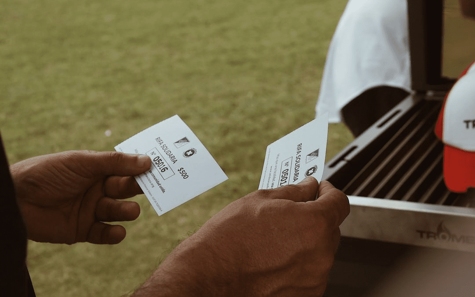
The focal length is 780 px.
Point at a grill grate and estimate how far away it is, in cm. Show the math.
Pixel: (408, 163)
Edge pixels: (381, 197), (441, 101)
Apparent size = sqrt((441 - 381)^2 + (197 - 101)^2) = 113 px
Actual size: about 25.0 cm
Distance = focal length * actual size / apparent size = 780 * 25.0 / 113 = 172.6 cm
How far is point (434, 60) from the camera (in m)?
2.03
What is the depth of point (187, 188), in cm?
140.9
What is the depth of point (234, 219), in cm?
122.4
